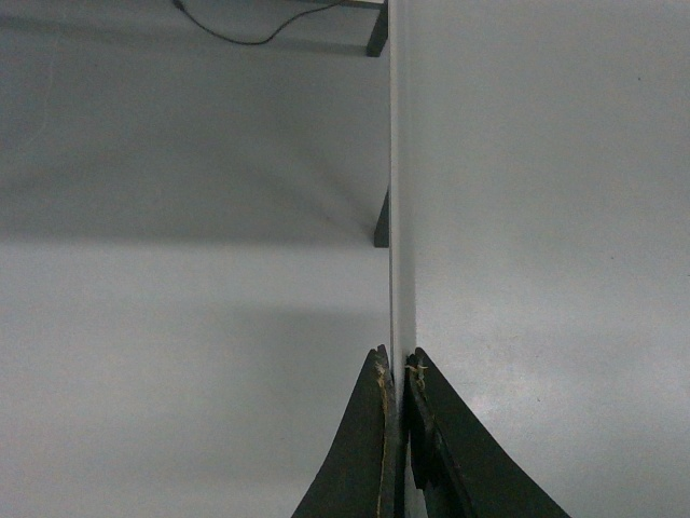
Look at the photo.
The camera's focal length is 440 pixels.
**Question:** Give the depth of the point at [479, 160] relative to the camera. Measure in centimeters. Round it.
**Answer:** 13 cm

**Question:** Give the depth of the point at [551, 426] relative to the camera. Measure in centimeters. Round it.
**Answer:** 11 cm

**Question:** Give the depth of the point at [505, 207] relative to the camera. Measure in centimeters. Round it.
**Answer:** 12 cm

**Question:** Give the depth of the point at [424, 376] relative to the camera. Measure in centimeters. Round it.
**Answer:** 9 cm

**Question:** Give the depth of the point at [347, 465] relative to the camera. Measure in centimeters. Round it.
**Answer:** 7 cm

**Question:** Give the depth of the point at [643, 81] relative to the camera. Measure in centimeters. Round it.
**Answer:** 15 cm

